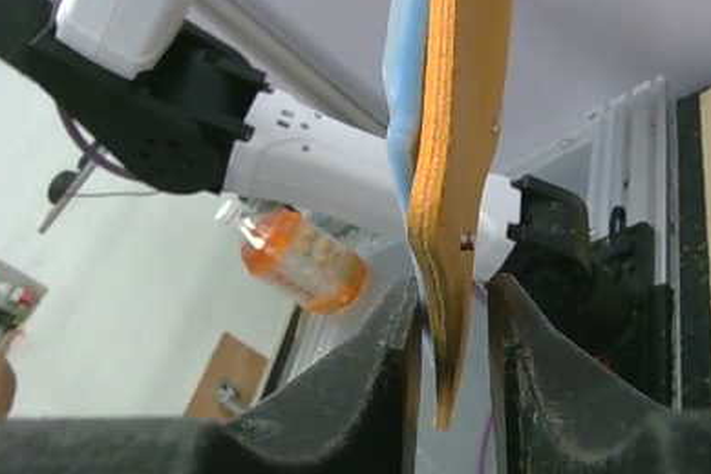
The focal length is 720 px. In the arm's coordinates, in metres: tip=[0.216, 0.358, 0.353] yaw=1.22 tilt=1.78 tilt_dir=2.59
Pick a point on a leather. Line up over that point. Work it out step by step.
Leather: at (435, 235)
Where the gripper would land: below the picture
Gap right in the picture ~ 0.019 m
Gap up in the picture ~ -0.022 m, ignoring height (the point only appears above the landing spot because of the viewpoint)
Picture right, in the arm's axes = (cos(yaw), sin(yaw)) = (cos(1.22), sin(1.22)) = (0.344, 0.939)
Picture up, in the arm's axes = (-sin(yaw), cos(yaw)) = (-0.939, 0.344)
Move = gap right * picture right + gap up * picture up = 0.019 * (0.344, 0.939) + (-0.022) * (-0.939, 0.344) = (0.027, 0.010) m
Goal = tip + move = (0.216, 0.358) + (0.027, 0.010) = (0.243, 0.368) m
Length of the move = sqrt(0.027**2 + 0.010**2) = 0.029 m
Lined up before the move (within 0.02 m)? 0.029 >= 0.02, so no
